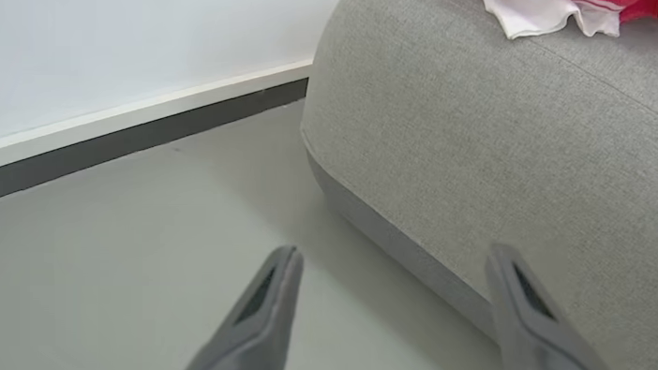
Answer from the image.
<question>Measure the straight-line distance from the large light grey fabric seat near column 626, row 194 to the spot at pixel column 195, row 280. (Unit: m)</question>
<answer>It comes to 0.423 metres.</answer>
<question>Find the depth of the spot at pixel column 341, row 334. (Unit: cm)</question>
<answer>About 48.8 centimetres from the camera.</answer>
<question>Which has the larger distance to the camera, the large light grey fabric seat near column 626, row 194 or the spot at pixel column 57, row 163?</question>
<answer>The spot at pixel column 57, row 163, I'd say.</answer>
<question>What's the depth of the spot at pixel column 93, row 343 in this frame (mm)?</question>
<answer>It's roughly 433 millimetres from the lens.</answer>
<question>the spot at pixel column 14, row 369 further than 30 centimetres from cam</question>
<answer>yes</answer>
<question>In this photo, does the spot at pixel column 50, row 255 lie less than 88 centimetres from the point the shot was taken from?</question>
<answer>yes</answer>
